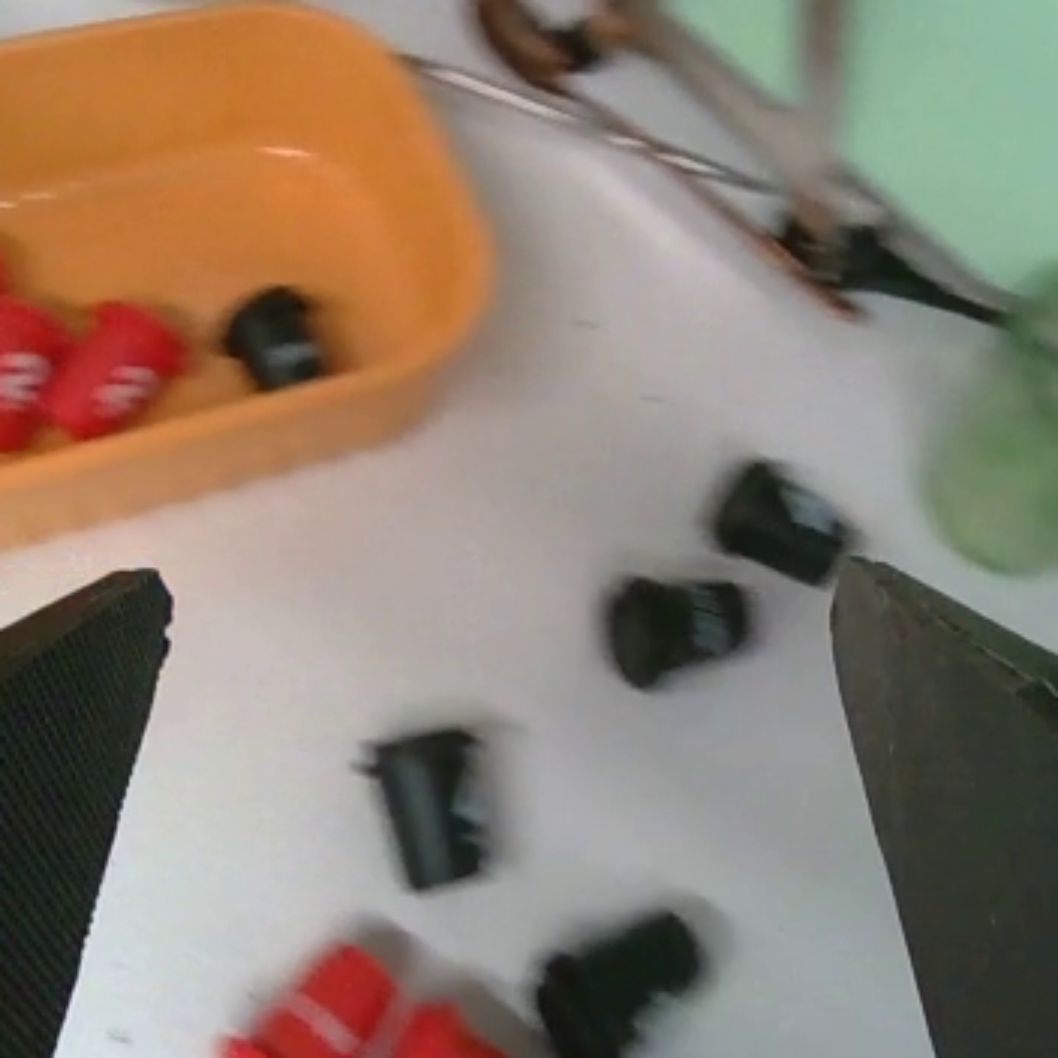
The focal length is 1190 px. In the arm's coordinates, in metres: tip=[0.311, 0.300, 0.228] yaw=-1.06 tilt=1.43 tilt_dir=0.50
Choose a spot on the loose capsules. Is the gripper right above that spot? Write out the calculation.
Loose capsules: at (431, 807)
Spot straight below the gripper: (404, 923)
Gap right in the image ≈ 0.006 m
Gap up in the image ≈ 0.025 m
Image right, in the arm's axes = (cos(yaw), sin(yaw)) = (cos(-1.06), sin(-1.06)) = (0.489, -0.872)
Image up, in the arm's axes = (-sin(yaw), cos(yaw)) = (0.872, 0.489)
Move = gap right × image right + gap up × image up = 0.006 × (0.489, -0.872) + 0.025 × (0.872, 0.489) = (0.025, 0.007) m
Goal = tip + move = (0.311, 0.300) + (0.025, 0.007) = (0.336, 0.307) m
Length of the move = √(0.025² + 0.007²) = 0.026 m
Lined up (within 0.02 m)? 0.026 ≥ 0.02, so no
